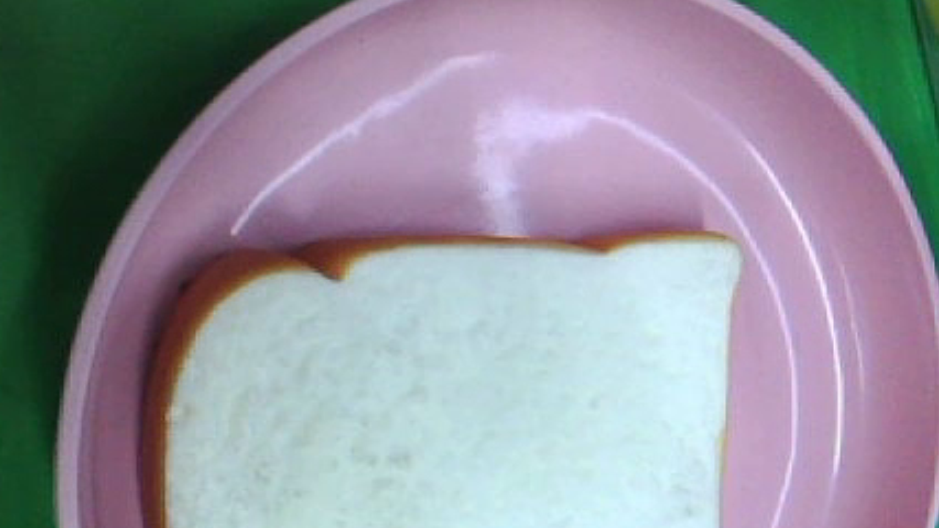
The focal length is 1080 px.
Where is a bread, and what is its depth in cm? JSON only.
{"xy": [434, 452], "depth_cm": 22.3}
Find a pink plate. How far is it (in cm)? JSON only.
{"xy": [566, 97], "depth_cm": 24.0}
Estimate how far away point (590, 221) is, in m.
0.252
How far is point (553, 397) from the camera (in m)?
0.231
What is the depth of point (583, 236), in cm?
25.2
